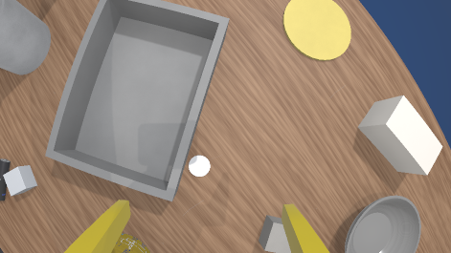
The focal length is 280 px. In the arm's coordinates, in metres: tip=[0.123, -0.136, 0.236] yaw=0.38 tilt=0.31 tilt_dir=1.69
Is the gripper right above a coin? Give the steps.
Coin: pixel (199, 165)
Spot straight below the gripper: (202, 169)
Offset right in the image ~ -0.003 m
Offset up in the image ~ 0.003 m
Image right, in the arm's axes = (cos(yaw), sin(yaw)) = (cos(0.38), sin(0.38)) = (0.929, 0.371)
Image up, in the arm's axes = (-sin(yaw), cos(yaw)) = (-0.371, 0.929)
Move = offset right * image right + offset up * image up = -0.003 * (0.929, 0.371) + 0.003 * (-0.371, 0.929) = (-0.004, 0.002) m
Goal = tip + move = (0.123, -0.136) + (-0.004, 0.002) = (0.119, -0.134) m
Length of the move = sqrt((-0.004)**2 + 0.002**2) = 0.004 m
Lined up (within 0.02 m)? 0.004 < 0.02, so yes
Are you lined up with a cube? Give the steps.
Cube: pixel (274, 236)
Spot straight below the gripper: (202, 169)
Offset right in the image ~ 0.070 m
Offset up in the image ~ -0.065 m
Image right, in the arm's axes = (cos(yaw), sin(yaw)) = (cos(0.38), sin(0.38)) = (0.929, 0.371)
Image up, in the arm's axes = (-sin(yaw), cos(yaw)) = (-0.371, 0.929)
Move = offset right * image right + offset up * image up = 0.070 * (0.929, 0.371) + (-0.065) * (-0.371, 0.929) = (0.089, -0.034) m
Goal = tip + move = (0.123, -0.136) + (0.089, -0.034) = (0.212, -0.170) m
Length of the move = sqrt(0.089**2 + (-0.034)**2) = 0.095 m
Lined up (within 0.02 m)? 0.095 >= 0.02, so no
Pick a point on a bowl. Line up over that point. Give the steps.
Bowl: pixel (382, 240)
Spot straight below the gripper: (202, 169)
Offset right in the image ~ 0.224 m
Offset up in the image ~ -0.095 m
Image right, in the arm's axes = (cos(yaw), sin(yaw)) = (cos(0.38), sin(0.38)) = (0.929, 0.371)
Image up, in the arm's axes = (-sin(yaw), cos(yaw)) = (-0.371, 0.929)
Move = offset right * image right + offset up * image up = 0.224 * (0.929, 0.371) + (-0.095) * (-0.371, 0.929) = (0.243, -0.005) m
Goal = tip + move = (0.123, -0.136) + (0.243, -0.005) = (0.366, -0.141) m
Length of the move = sqrt(0.243**2 + (-0.005)**2) = 0.243 m
Already lined up (within 0.02 m)? 0.243 >= 0.02, so no
